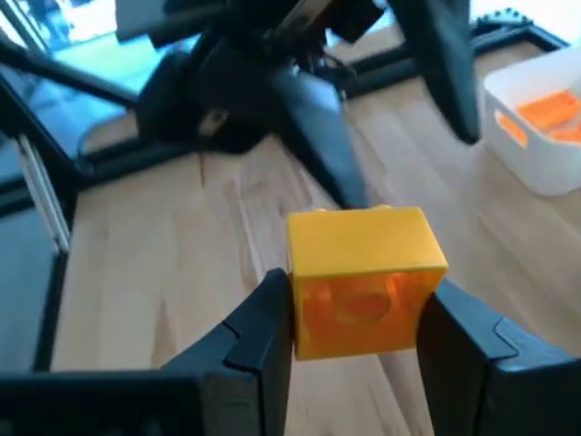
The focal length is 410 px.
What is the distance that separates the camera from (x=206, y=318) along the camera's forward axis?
425 mm

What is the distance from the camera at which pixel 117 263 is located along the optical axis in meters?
0.506

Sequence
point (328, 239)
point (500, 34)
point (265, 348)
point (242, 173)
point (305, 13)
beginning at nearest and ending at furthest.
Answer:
point (265, 348)
point (328, 239)
point (305, 13)
point (242, 173)
point (500, 34)

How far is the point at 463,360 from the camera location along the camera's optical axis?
69 millimetres

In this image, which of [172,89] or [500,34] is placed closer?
[172,89]

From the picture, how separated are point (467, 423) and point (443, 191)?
0.425 m

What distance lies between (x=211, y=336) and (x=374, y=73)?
2.075 feet

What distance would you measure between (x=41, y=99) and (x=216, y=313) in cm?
38.2

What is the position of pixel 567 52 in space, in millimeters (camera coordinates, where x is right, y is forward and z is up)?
(321, 457, 191)

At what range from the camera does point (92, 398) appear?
0.036 m

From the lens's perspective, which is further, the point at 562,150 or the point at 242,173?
the point at 242,173

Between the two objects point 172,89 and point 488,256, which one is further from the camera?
point 488,256

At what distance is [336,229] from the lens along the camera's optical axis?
97mm

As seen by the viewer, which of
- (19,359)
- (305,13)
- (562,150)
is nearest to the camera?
(305,13)

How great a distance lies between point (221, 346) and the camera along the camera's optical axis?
0.219ft

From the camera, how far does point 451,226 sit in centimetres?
42.7

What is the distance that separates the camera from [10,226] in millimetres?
603

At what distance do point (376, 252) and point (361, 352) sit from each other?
2.8cm

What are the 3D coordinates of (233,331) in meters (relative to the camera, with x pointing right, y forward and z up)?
(-0.010, 0.072, -0.020)

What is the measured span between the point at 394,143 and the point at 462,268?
8.21 inches

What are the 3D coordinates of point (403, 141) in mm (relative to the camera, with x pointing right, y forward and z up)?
(149, 533, 100)

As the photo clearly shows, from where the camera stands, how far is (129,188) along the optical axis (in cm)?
60.0

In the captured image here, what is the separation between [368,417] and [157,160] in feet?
1.522
